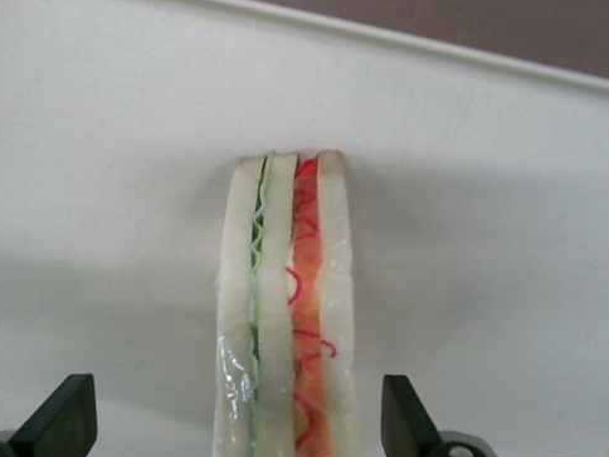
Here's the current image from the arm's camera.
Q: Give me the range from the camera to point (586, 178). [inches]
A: 8.9
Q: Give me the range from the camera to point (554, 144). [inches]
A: 8.7
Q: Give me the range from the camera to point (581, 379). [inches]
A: 10.1
